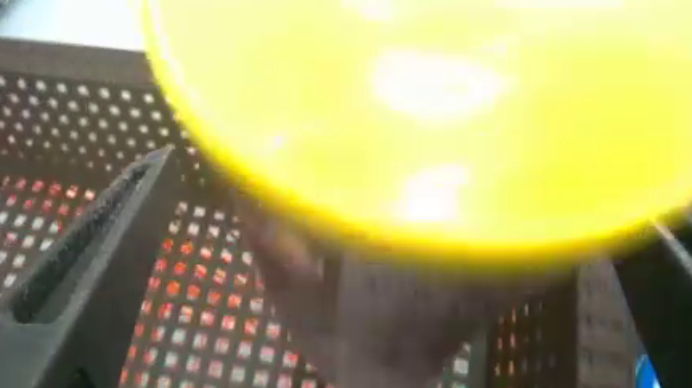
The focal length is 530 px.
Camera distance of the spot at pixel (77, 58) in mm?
244 mm.
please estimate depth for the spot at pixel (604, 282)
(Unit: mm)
176 mm.
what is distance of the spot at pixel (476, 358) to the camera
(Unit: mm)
243 mm.
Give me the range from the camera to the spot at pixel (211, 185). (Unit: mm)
277 mm.
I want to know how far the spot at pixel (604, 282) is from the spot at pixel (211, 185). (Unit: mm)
191 mm.
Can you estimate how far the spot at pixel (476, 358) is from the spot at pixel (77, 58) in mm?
233 mm.
